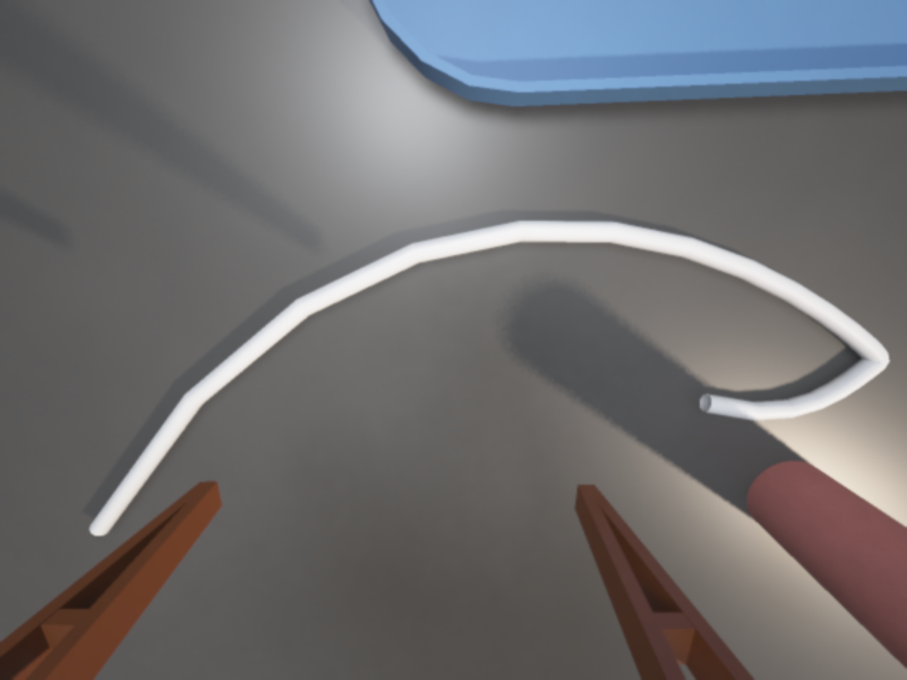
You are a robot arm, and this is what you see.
[request] how far ahead along the gripper direction is the cylinder
[reply] roughly 2.4 centimeters
[request] Give me the range from the camera to the spot at pixel [615, 4].
[reply] roughly 11.1 centimeters
[request] Can you see if the spot at pixel [659, 427] is left of the fingertips?
[reply] no
[request] What planar nudge makes the fingers point straight at the spot at pixel [615, 4]?
[reply] right 5.4 centimeters; up 10.4 centimeters
[request] What distance lies between the spot at pixel [695, 200] and the tips of the gripper?
[reply] roughly 11.9 centimeters
[request] Estimate the left/right move needed to align the gripper with the cylinder.
[reply] right 11.9 centimeters
